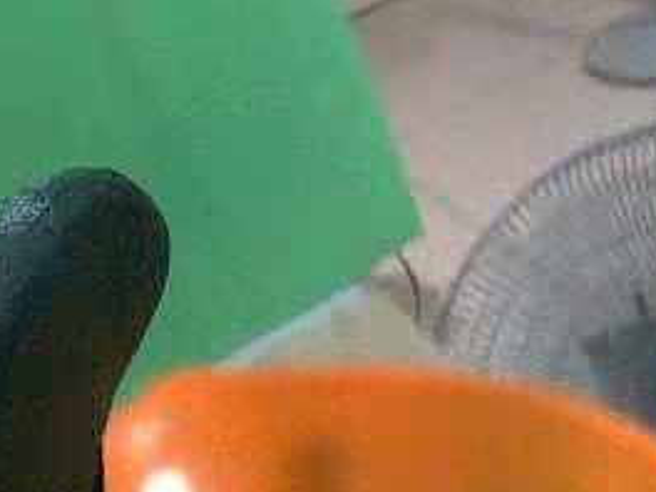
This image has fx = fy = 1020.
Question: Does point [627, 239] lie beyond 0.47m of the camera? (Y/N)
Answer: Y.

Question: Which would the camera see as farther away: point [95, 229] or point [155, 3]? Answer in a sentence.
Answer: The farther one is point [155, 3].

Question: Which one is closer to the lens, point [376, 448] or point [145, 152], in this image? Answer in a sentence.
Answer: That would be point [376, 448].

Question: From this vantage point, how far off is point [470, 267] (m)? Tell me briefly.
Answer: Maybe 0.754m.

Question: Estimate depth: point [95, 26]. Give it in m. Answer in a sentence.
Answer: Its depth is about 0.328m.

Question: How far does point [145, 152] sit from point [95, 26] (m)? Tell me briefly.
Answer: About 0.047m apart.

